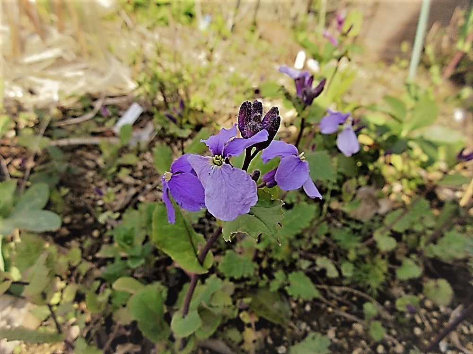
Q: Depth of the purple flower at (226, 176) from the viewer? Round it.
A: 14 cm
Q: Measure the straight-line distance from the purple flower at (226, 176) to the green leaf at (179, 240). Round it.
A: 5 cm
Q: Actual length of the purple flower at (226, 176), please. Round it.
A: 3 cm
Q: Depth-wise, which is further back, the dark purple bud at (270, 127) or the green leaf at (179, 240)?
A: the green leaf
